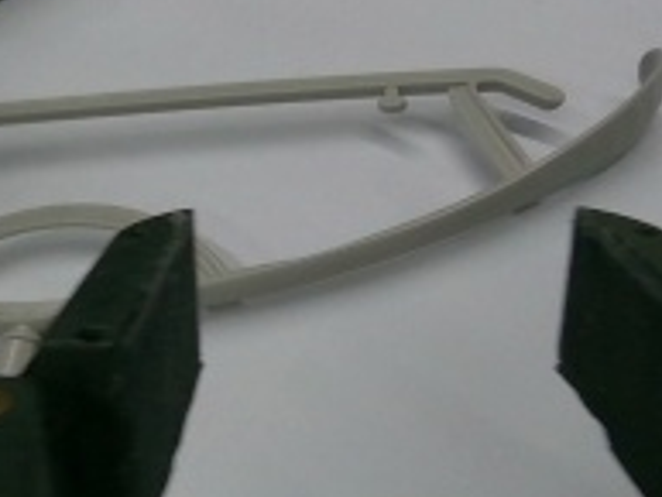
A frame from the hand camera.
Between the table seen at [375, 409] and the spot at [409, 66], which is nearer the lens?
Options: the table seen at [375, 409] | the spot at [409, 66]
the table seen at [375, 409]
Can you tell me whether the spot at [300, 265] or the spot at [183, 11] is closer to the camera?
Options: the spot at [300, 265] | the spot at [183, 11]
the spot at [300, 265]
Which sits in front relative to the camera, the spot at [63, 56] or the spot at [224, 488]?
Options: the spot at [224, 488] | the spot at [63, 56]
the spot at [224, 488]
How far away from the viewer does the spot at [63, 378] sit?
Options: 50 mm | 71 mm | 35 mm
71 mm
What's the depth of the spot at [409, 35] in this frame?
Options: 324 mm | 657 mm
324 mm
